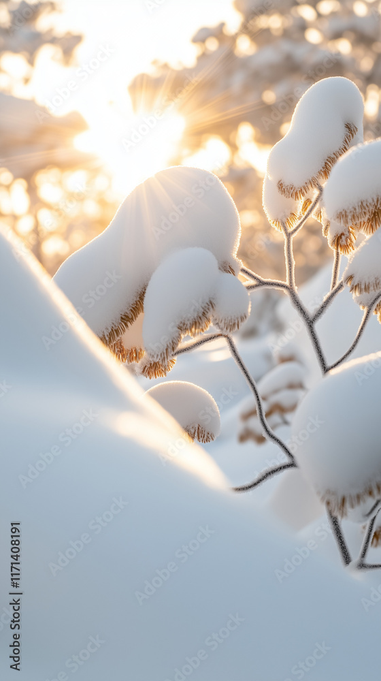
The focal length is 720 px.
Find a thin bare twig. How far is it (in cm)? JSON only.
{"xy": [264, 477], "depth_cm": 44.8}
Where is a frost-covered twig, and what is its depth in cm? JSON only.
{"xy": [252, 387], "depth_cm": 46.9}
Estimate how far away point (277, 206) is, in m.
0.473
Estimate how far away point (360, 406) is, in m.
0.321
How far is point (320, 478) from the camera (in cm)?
32.5
